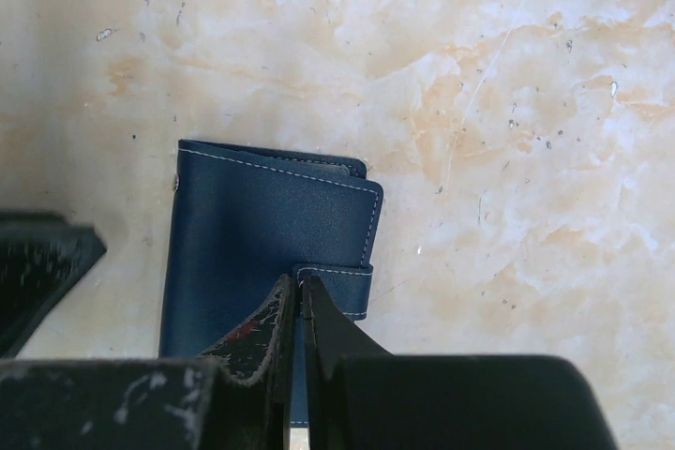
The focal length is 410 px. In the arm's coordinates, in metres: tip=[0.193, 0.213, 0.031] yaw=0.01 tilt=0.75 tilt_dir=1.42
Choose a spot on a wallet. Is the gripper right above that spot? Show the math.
Wallet: pixel (277, 208)
Spot straight below the gripper: (294, 269)
Gap right in the picture ~ -0.008 m
Gap up in the picture ~ 0.027 m
Picture right, in the arm's axes = (cos(yaw), sin(yaw)) = (cos(0.01), sin(0.01)) = (1.000, 0.010)
Picture up, in the arm's axes = (-sin(yaw), cos(yaw)) = (-0.010, 1.000)
Move = gap right * picture right + gap up * picture up = -0.008 * (1.000, 0.010) + 0.027 * (-0.010, 1.000) = (-0.008, 0.027) m
Target = tip + move = (0.193, 0.213) + (-0.008, 0.027) = (0.185, 0.240) m
Length of the move = sqrt((-0.008)**2 + 0.027**2) = 0.028 m
Lined up (within 0.02 m)? 0.028 >= 0.02, so no
